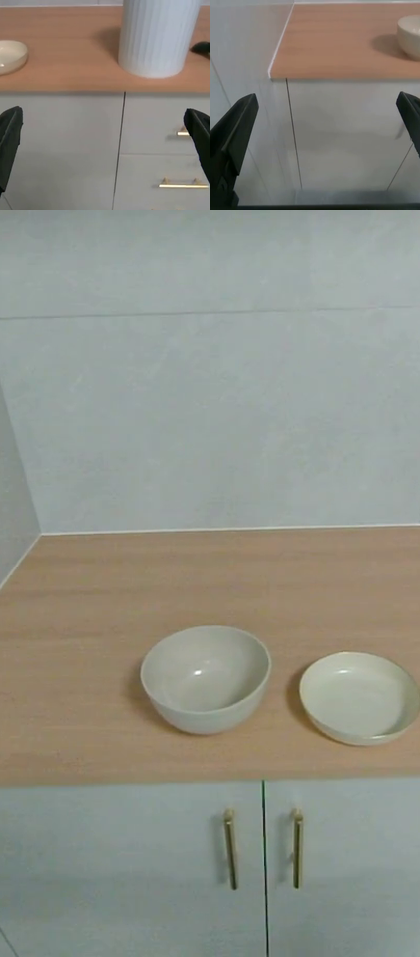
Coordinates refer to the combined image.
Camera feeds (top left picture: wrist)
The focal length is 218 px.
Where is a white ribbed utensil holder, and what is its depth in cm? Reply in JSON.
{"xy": [158, 33], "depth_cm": 36.8}
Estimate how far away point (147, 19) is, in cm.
36.1
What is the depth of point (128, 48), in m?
0.420
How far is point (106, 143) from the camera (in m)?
0.555
